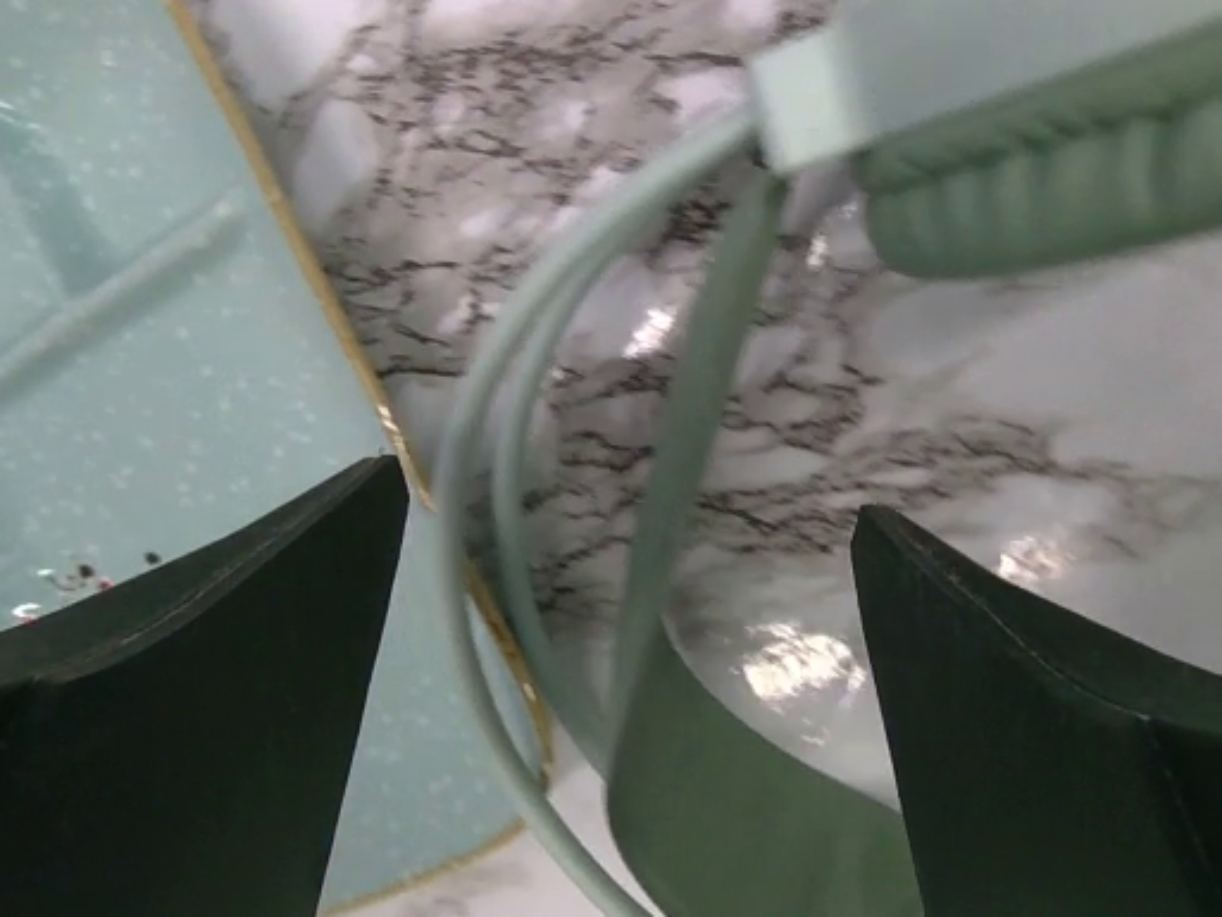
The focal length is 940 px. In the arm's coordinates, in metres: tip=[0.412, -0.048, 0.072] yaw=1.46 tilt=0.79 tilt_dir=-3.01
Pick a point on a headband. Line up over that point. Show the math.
Headband: pixel (696, 446)
Where the gripper would land: (678, 472)
Error right in the picture ~ 0.004 m
Error up in the picture ~ 0.006 m
Picture right, in the arm's axes = (cos(yaw), sin(yaw)) = (cos(1.46), sin(1.46)) = (0.111, 0.994)
Picture up, in the arm's axes = (-sin(yaw), cos(yaw)) = (-0.994, 0.111)
Move = error right * picture right + error up * picture up = 0.004 * (0.111, 0.994) + 0.006 * (-0.994, 0.111) = (-0.006, 0.005) m
New position = tip + move = (0.412, -0.048) + (-0.006, 0.005) = (0.406, -0.043) m
Distance to move = sqrt((-0.006)**2 + 0.005**2) = 0.008 m
Lined up to begin with (within 0.02 m)? 0.008 < 0.02, so yes
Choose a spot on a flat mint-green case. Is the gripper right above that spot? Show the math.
Flat mint-green case: pixel (77, 301)
Where the gripper would land: (678, 472)
Error right in the picture ~ -0.139 m
Error up in the picture ~ 0.036 m
Picture right, in the arm's axes = (cos(yaw), sin(yaw)) = (cos(1.46), sin(1.46)) = (0.111, 0.994)
Picture up, in the arm's axes = (-sin(yaw), cos(yaw)) = (-0.994, 0.111)
Move = error right * picture right + error up * picture up = -0.139 * (0.111, 0.994) + 0.036 * (-0.994, 0.111) = (-0.051, -0.134) m
New position = tip + move = (0.412, -0.048) + (-0.051, -0.134) = (0.361, -0.182) m
Distance to move = sqrt((-0.051)**2 + (-0.134)**2) = 0.143 m
Lined up (within 0.02 m)? 0.143 >= 0.02, so no
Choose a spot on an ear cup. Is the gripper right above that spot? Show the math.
Ear cup: pixel (1125, 63)
Where the gripper would land: (678, 472)
Error right in the picture ~ 0.063 m
Error up in the picture ~ 0.058 m
Picture right, in the arm's axes = (cos(yaw), sin(yaw)) = (cos(1.46), sin(1.46)) = (0.111, 0.994)
Picture up, in the arm's axes = (-sin(yaw), cos(yaw)) = (-0.994, 0.111)
Move = error right * picture right + error up * picture up = 0.063 * (0.111, 0.994) + 0.058 * (-0.994, 0.111) = (-0.051, 0.069) m
New position = tip + move = (0.412, -0.048) + (-0.051, 0.069) = (0.361, 0.021) m
Distance to move = sqrt((-0.051)**2 + 0.069**2) = 0.086 m
Lined up (within 0.02 m)? 0.086 >= 0.02, so no
